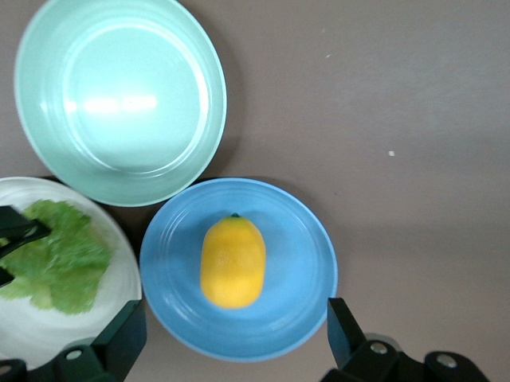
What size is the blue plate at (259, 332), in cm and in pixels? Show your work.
True span ~ 19.7 cm
Edge pixels: (141, 270), (337, 270)
Apparent span = 337 - 141 = 196 px
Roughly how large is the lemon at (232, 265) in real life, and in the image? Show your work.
True span ~ 8.7 cm
Edge pixels: (230, 308), (236, 214)
Apparent span = sqrt((236 - 230)**2 + (308 - 214)**2) = 94 px
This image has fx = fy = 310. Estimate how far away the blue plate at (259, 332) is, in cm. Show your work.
Distance = focal length * true span / apparent span = 310 * 19.7 / 196 = 31.2 cm
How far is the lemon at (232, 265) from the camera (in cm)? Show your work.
Distance = focal length * true span / apparent span = 310 * 8.7 / 94 = 28.7 cm
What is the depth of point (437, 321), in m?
0.323
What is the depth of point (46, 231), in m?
0.297
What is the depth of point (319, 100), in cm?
28.6
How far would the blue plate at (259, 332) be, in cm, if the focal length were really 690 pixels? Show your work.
Distance = focal length * true span / apparent span = 690 * 19.7 / 196 = 69.4 cm
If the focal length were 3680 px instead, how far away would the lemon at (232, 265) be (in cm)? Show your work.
Distance = focal length * true span / apparent span = 3680 * 8.7 / 94 = 340.6 cm
